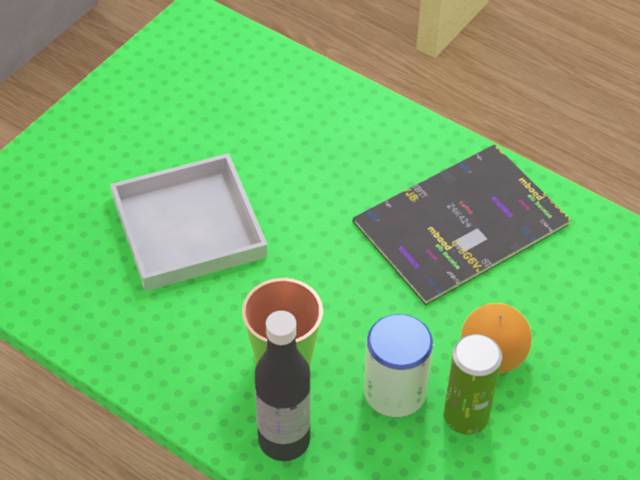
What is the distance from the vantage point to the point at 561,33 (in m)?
3.296

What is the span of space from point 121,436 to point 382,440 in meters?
1.160

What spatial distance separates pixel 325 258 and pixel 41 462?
109.0 cm

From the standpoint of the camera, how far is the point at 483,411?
149.9cm

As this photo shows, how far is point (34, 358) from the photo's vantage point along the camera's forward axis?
162.3 cm

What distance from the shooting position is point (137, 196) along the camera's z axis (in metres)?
1.751

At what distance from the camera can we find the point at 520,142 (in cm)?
307.1

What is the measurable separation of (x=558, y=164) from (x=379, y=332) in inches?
64.27

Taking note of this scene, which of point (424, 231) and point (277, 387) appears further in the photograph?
point (424, 231)

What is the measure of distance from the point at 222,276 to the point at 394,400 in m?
0.293

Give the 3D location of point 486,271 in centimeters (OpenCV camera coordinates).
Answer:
(20.9, 4.0, 168.3)

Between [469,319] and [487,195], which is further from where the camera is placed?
[487,195]

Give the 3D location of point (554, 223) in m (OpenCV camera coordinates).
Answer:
(0.300, -0.021, 1.719)

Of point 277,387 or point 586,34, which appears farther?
point 586,34

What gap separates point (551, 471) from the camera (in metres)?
1.510

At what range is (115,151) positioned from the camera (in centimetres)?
180.4

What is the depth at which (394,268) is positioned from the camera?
5.525 feet

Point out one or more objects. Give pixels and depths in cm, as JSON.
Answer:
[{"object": "book", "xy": [460, 223], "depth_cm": 171.8}]
